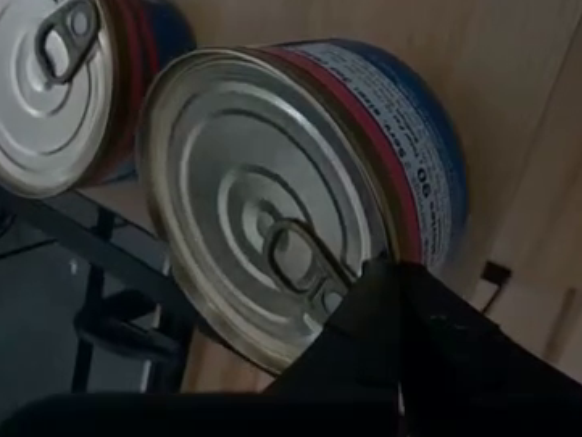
the point at (473, 250) distance from lens ... 16 centimeters.
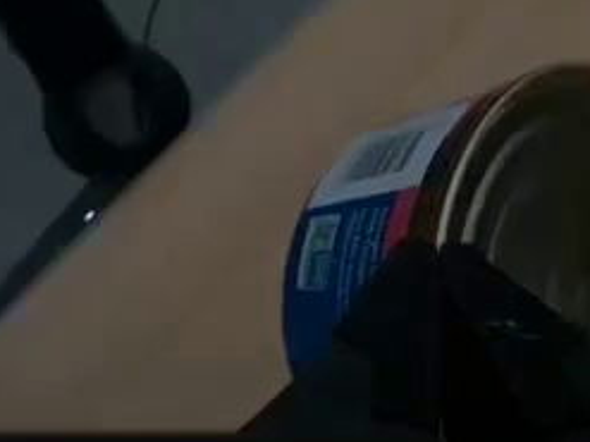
the point at (330, 77) distance from lens ... 25 centimeters.
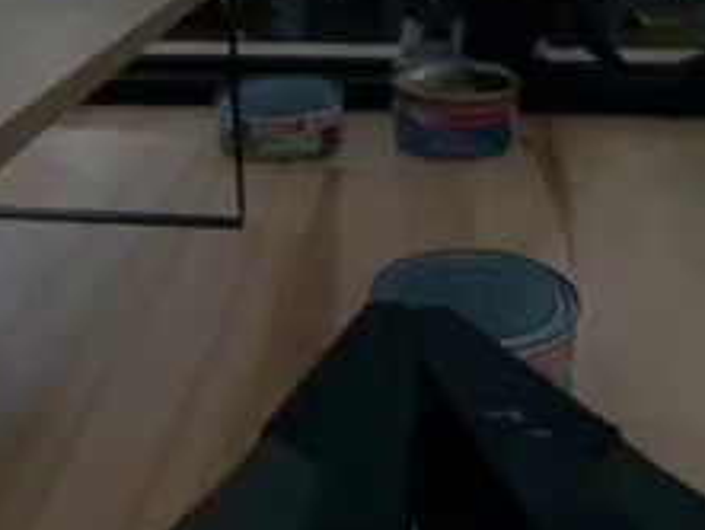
the point at (378, 199) distance from lens ... 61 centimeters.
